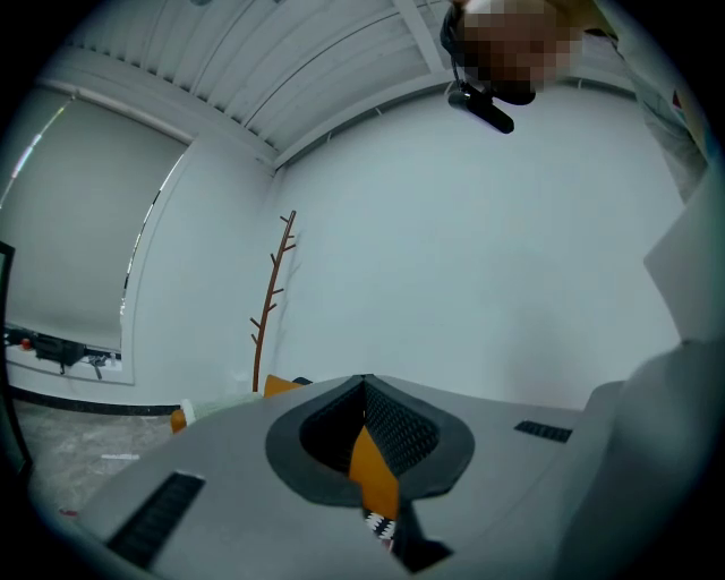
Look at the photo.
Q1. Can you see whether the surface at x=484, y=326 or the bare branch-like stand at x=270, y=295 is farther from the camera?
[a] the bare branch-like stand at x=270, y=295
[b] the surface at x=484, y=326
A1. a

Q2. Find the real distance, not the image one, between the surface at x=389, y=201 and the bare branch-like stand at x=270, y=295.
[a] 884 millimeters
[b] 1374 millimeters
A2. a

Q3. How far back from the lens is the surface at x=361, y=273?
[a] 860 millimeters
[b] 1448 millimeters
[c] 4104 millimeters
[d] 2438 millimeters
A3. a

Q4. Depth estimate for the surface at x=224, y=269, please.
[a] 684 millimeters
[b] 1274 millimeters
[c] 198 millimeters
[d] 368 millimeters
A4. b

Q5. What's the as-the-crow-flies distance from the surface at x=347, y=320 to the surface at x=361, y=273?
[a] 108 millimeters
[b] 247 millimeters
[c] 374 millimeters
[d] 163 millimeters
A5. b

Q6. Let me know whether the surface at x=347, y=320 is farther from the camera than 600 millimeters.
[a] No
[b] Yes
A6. b

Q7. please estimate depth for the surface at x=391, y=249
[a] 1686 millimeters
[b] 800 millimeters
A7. b

